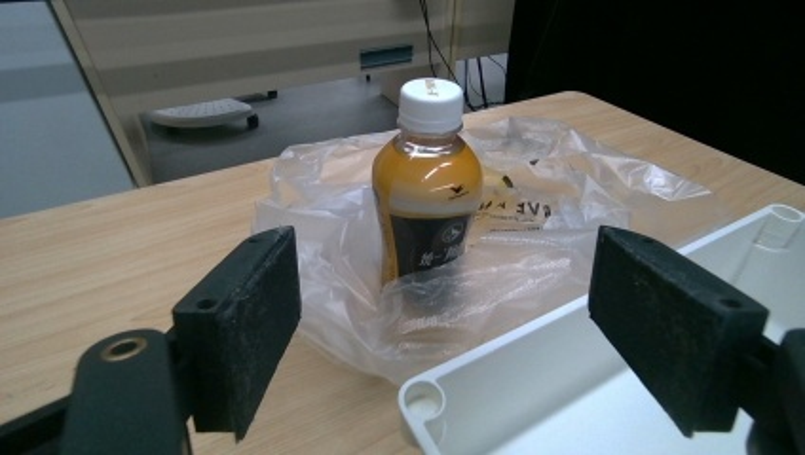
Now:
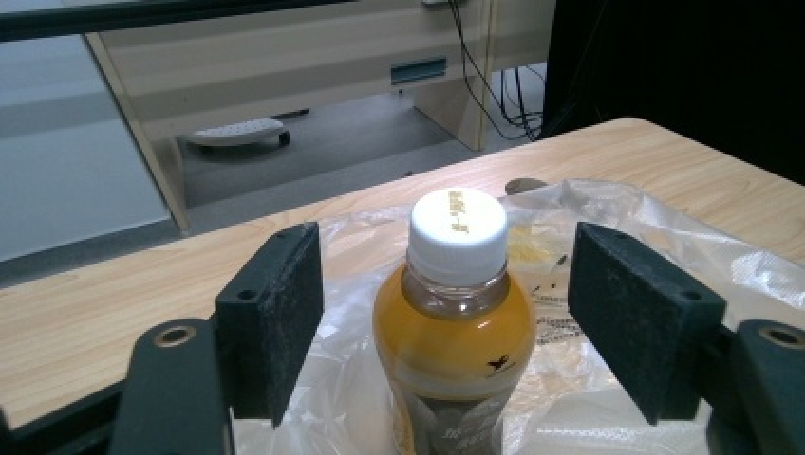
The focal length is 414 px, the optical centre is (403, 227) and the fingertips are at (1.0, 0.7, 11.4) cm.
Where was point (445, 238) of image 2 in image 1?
[424, 97]
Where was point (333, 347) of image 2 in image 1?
[338, 212]
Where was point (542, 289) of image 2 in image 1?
[492, 206]
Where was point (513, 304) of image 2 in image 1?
[467, 156]
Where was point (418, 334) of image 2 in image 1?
[405, 171]
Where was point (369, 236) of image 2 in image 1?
[357, 160]
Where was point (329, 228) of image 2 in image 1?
[322, 150]
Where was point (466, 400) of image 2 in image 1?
[436, 218]
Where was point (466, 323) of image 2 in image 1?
[435, 161]
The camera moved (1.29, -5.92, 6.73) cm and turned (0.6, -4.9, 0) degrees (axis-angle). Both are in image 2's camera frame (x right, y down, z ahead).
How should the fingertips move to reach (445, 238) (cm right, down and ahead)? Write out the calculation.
Match in image 1: (424, 97)
Lens distortion: small
Corrected for the turn = (424, 97) rotated by (-0.6, 4.9, 0) degrees = (460, 101)
Disparity in y = 101 - 238 = -137 px
Pixels from centre = 101 - 227 = -126 px
Depth = (focal length * move down - pixels from centre * move ahead) / disparity = (414 * (-5.92) - (-126) * 6.73) / (-137) = (-2450.88 - (-847.98)) / (-137) = -1602.9 / (-137) = 11.7 cm
Right of the camera = (x - centre x) * depth / focal length = (445 - 403) * 11.7 / 414 = 1.2 cm
Down from the camera = (y - centre y) * depth / focal length = (238 - 227) * 11.7 / 414 = 0.3 cm
From the fingertips = (right, down, depth) - fingertips = (1.2, 0.3, 11.7) - (1.0, 0.7, 11.4) = (0.2, -0.4, 0.3) cm
Is that point where the fingertips would close? yes
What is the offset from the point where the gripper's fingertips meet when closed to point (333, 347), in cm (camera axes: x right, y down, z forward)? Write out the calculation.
Match in image 1: (338, 212)
Lens distortion: small
Corrected for the turn = (338, 212) rotated by (-0.6, 4.9, 0) degrees = (374, 216)
Disparity in y = 216 - 347 = -131 px
Pixels from centre = 216 - 227 = -11 px
Depth = (focal length * move down - pixels from centre * move ahead) / disparity = (414 * (-5.92) - (-11) * 6.73) / (-131) = (-2450.88 - (-74.03)) / (-131) = -2376.85 / (-131) = 18.1 cm
Right of the camera = (x - centre x) * depth / focal length = (333 - 403) * 18.1 / 414 = -3.1 cm
Down from the camera = (y - centre y) * depth / focal length = (347 - 227) * 18.1 / 414 = 5.2 cm
From the fingertips = (right, down, depth) - fingertips = (-3.1, 5.2, 18.1) - (1.0, 0.7, 11.4) = (-4.1, 4.5, 6.7) cm
Is that point where the fingertips would close? no
